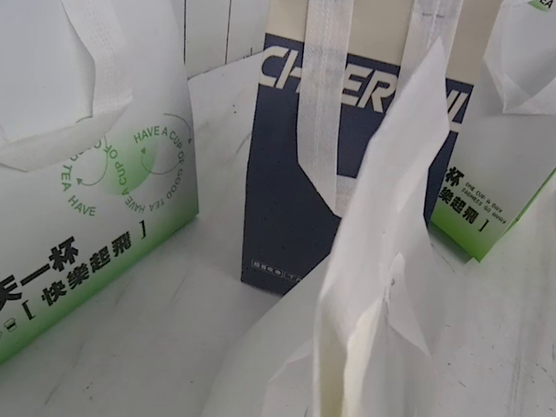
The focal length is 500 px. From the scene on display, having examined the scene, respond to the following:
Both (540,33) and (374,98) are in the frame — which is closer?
(374,98)

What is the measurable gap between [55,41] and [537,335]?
407mm

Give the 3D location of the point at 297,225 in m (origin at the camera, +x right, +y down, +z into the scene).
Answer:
(0.015, 0.013, 0.341)

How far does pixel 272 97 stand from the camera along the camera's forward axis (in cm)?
30.3

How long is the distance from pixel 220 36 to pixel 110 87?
27.4 centimetres

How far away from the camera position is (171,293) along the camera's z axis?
37.3 centimetres

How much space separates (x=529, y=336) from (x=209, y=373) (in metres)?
0.278

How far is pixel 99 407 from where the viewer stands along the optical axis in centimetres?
30.8

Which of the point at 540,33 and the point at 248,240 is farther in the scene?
the point at 540,33

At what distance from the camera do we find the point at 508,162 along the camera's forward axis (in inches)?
15.97

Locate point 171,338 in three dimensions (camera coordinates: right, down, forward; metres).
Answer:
(-0.074, 0.088, 0.349)

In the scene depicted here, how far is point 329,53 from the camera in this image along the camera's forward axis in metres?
0.291

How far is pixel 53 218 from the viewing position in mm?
307

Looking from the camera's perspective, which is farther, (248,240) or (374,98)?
(248,240)

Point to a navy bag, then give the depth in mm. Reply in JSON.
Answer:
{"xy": [283, 205], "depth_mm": 335}

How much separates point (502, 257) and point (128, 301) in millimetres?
341

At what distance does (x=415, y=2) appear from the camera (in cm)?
26.9

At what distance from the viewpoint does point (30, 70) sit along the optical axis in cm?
27.0
